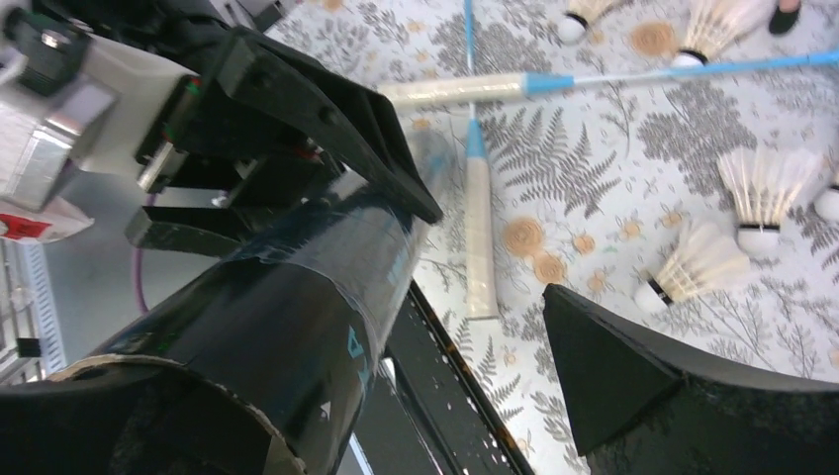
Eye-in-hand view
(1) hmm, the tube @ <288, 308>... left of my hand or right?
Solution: left
